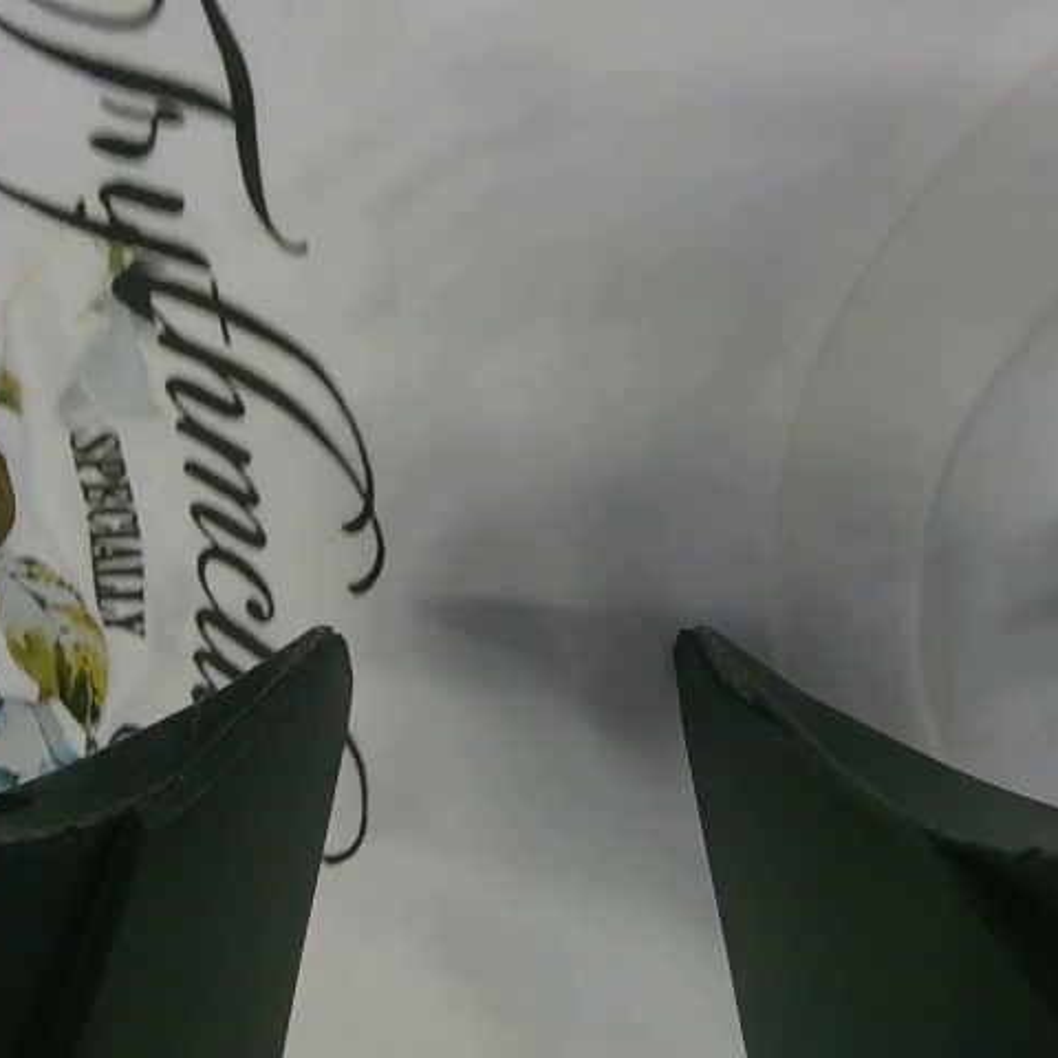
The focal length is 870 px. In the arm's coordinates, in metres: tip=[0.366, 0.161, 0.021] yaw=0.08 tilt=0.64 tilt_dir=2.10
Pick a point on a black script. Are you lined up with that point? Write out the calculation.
Black script: pixel (115, 534)
Going straight down, the gripper lands at: (527, 624)
Gap right in the picture ≈ -0.090 m
Gap up in the picture ≈ 0.009 m
Picture right, in the arm's axes = (cos(yaw), sin(yaw)) = (cos(0.08), sin(0.08)) = (0.997, 0.080)
Picture up, in the arm's axes = (-sin(yaw), cos(yaw)) = (-0.080, 0.997)
Move = gap right · picture right + gap up · picture up = -0.090 · (0.997, 0.080) + 0.009 · (-0.080, 0.997) = (-0.090, 0.002) m
New position = tip + move = (0.366, 0.161) + (-0.090, 0.002) = (0.276, 0.163) m
Length of the move = √((-0.090)² + 0.002²) = 0.090 m
Lined up (within 0.02 m)? 0.090 ≥ 0.02, so no
